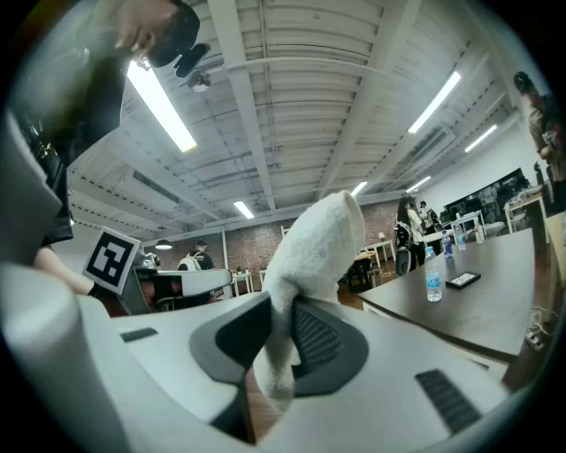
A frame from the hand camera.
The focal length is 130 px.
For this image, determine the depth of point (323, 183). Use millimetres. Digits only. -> 3468
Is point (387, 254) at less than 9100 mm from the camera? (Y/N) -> Y
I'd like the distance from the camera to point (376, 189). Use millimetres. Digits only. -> 4344
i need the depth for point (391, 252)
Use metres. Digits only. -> 4.151
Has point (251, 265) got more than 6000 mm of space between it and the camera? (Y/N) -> N
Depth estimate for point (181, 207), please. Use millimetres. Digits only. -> 3383
